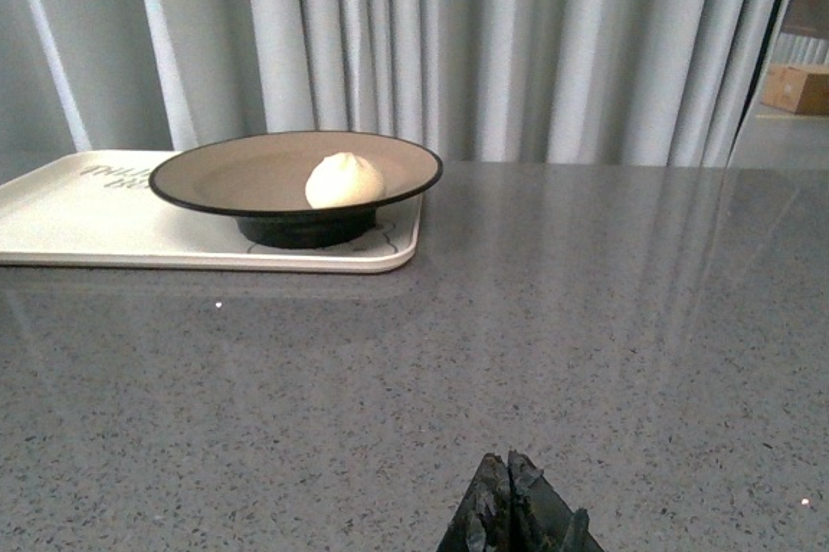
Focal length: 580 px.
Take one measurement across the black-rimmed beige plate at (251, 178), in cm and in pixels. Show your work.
Actual span ≈ 19.2 cm
Opposite edges: (160, 196), (432, 184)
Span in the image = √((432 - 160)² + (196 - 184)²) = 272 px
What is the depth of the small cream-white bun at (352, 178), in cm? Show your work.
Actual span ≈ 5.4 cm
Opposite edges: (307, 183), (381, 175)
Span in the image = √((381 - 307)² + (183 - 175)²) = 74 px
Distance = focal length · actual span / span in the image = 580 · 5.4 / 74 = 42.3 cm
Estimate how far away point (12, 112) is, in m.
0.692
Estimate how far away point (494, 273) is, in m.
0.420
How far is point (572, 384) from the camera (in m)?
0.304
